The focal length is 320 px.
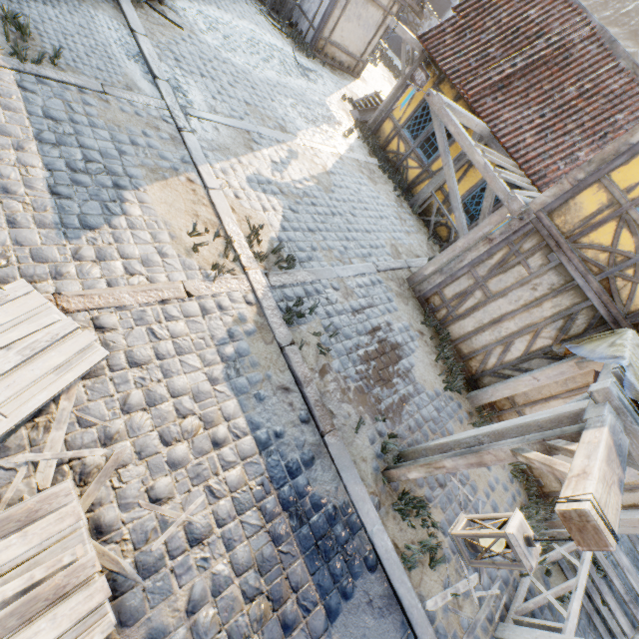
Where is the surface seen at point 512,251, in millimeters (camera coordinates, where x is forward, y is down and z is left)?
(6336, -1356, -3831)

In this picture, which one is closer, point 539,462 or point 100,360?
point 539,462

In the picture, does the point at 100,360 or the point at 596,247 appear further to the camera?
the point at 596,247

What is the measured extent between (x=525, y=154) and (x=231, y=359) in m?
8.96

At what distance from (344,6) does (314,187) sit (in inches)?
350

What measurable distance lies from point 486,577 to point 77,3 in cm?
1273

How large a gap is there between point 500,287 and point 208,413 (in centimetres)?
608

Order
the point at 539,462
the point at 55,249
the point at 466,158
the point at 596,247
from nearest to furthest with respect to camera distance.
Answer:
the point at 539,462 → the point at 55,249 → the point at 596,247 → the point at 466,158

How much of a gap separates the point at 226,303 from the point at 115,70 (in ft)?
16.8

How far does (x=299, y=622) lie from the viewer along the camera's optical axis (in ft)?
11.2

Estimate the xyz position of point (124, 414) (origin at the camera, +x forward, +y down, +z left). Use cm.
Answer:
(342, 102, 209)

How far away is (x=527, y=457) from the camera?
10.2ft

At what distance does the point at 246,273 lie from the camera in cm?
525

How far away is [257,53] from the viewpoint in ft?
32.0

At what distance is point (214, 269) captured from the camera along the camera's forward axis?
16.2 ft

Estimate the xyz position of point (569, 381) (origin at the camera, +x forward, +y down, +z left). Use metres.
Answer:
(6.08, 1.19, -4.76)

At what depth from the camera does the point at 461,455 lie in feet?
12.8

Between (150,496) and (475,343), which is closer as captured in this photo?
(150,496)

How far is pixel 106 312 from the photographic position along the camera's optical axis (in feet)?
12.5

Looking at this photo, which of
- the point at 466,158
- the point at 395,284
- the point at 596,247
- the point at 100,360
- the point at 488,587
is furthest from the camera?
the point at 466,158

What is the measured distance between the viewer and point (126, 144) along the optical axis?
521cm

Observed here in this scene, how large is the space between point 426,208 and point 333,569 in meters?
10.1

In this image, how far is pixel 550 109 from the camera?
8469 millimetres
